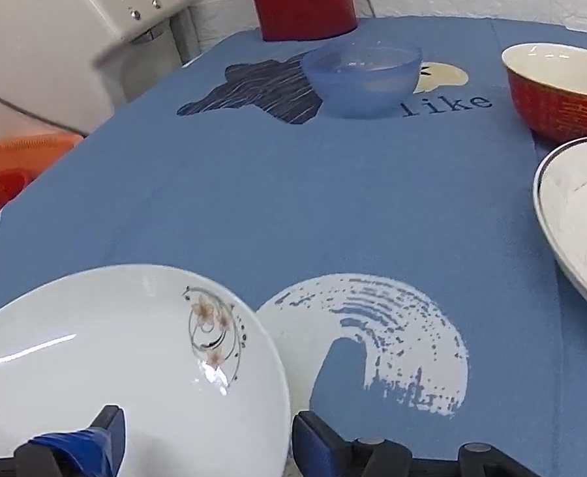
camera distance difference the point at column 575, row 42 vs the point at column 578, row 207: 10.7 in
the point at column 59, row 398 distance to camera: 6.8 in
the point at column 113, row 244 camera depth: 11.7 in
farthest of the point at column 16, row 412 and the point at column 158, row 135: The point at column 158, row 135
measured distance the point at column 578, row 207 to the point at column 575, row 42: 16.3 in
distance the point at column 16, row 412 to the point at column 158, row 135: 12.1 in
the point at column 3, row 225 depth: 13.9 in
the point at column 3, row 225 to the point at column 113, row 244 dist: 5.4 in
